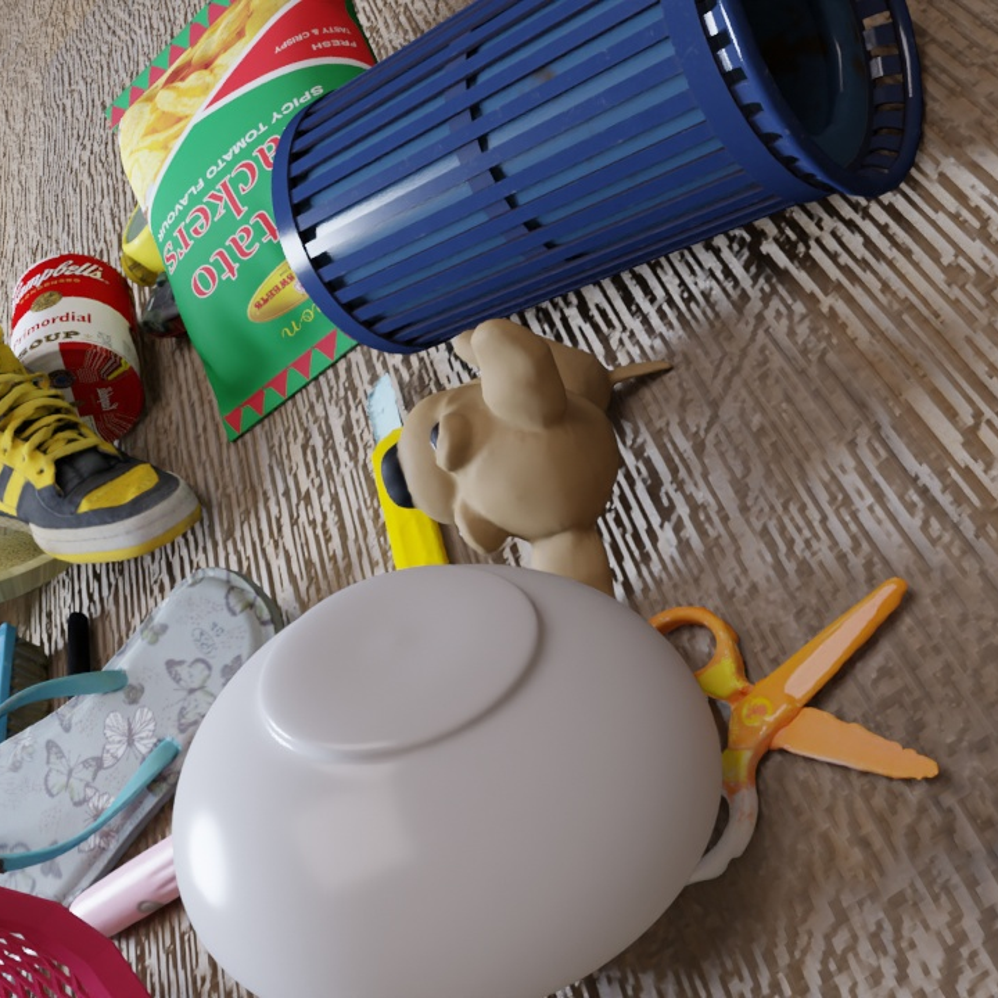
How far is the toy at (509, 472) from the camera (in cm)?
49.4
